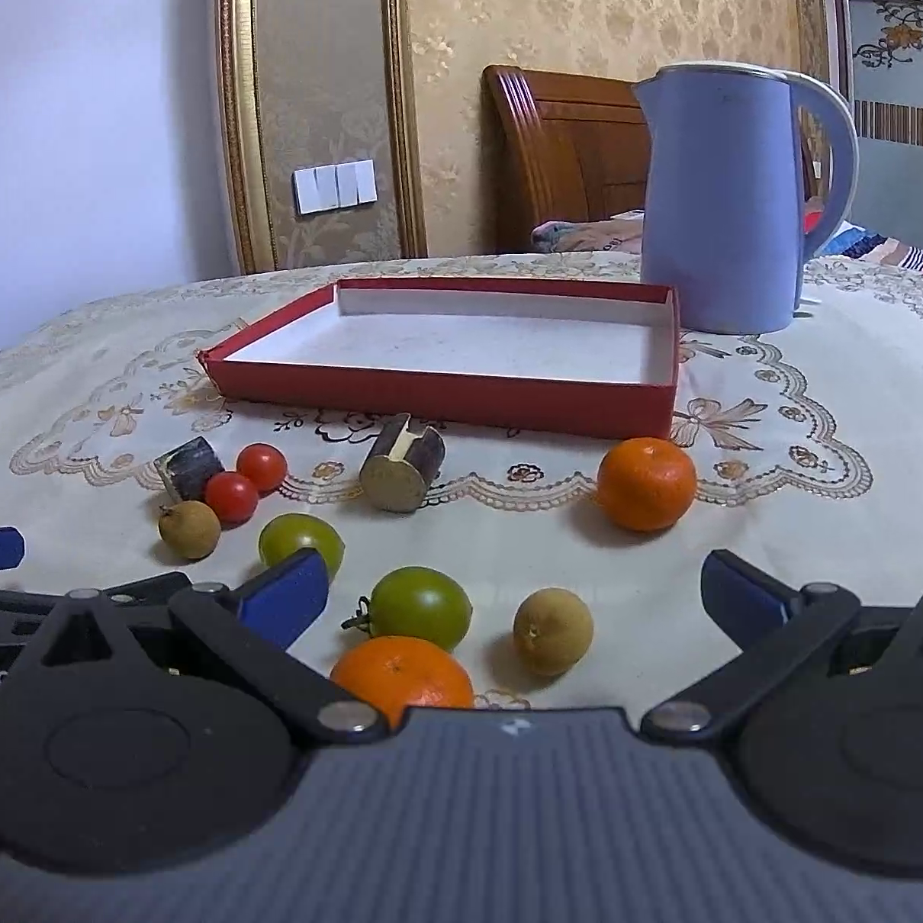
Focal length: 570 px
Operator: Before I do anything, I need to know how wide the small brown fruit at (x=553, y=625) is. Give it in millimeters. Number only.
Robot: 28
Operator: Need depth of the blue kettle at (x=722, y=239) from the camera. Give it in millimeters. Number only.
Robot: 439
Operator: For the log: distance between the green fruit at (x=291, y=532) and the small brown fruit at (x=553, y=625), in millimeters? Number only.
Robot: 110
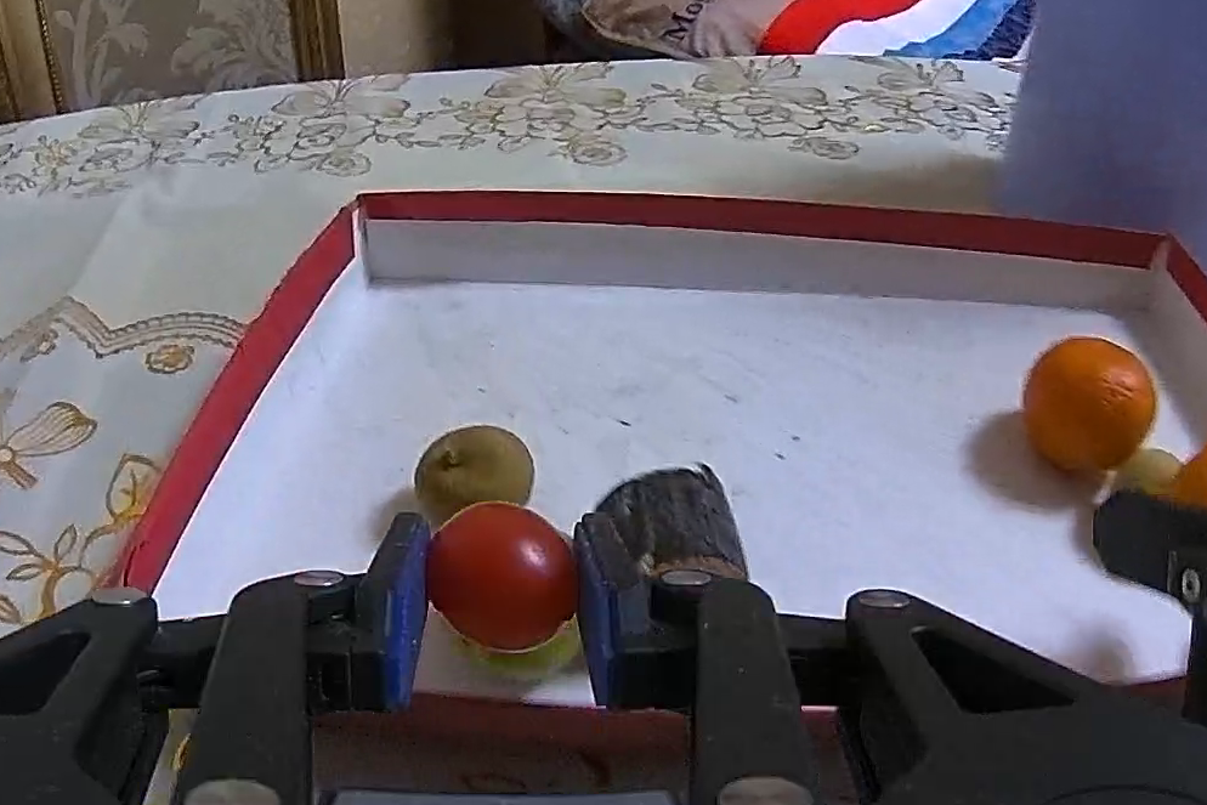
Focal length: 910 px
Operator: Before I do anything, I need to know how wide the small red tomato at (x=498, y=563) is. Give it in millimeters. Number only.
Robot: 25
Operator: Need depth of the small red tomato at (x=498, y=563) from the camera. Give it in millimeters. Number only.
Robot: 136
